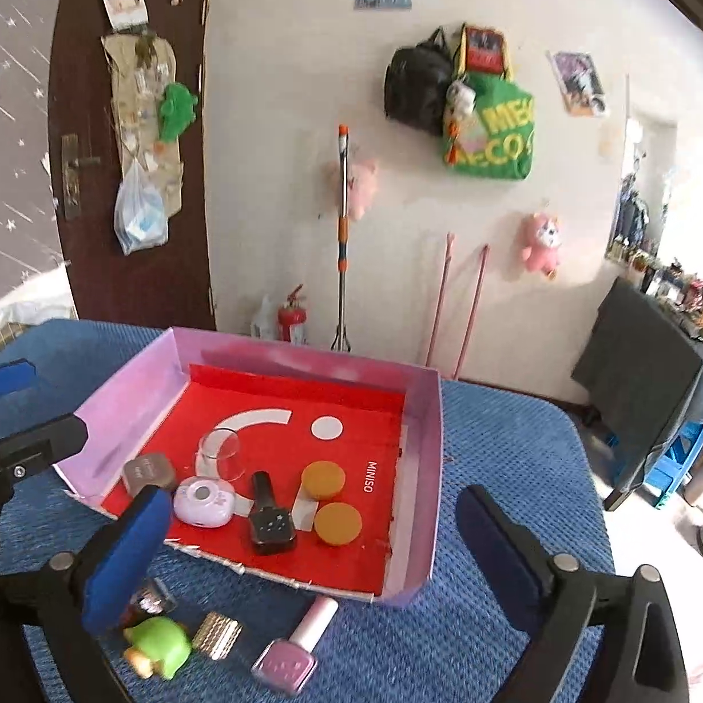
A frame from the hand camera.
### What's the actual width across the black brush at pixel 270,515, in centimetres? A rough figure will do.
Best guess: 3 cm.

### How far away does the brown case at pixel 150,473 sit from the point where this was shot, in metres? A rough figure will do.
0.29 m, roughly.

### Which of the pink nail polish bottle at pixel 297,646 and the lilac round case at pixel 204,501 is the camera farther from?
The lilac round case.

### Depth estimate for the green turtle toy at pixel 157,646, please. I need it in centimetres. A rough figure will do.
16 cm or so.

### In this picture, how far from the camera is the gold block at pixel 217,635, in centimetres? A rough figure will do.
It's 18 cm away.

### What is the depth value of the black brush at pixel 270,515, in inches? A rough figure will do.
About 10 in from the camera.

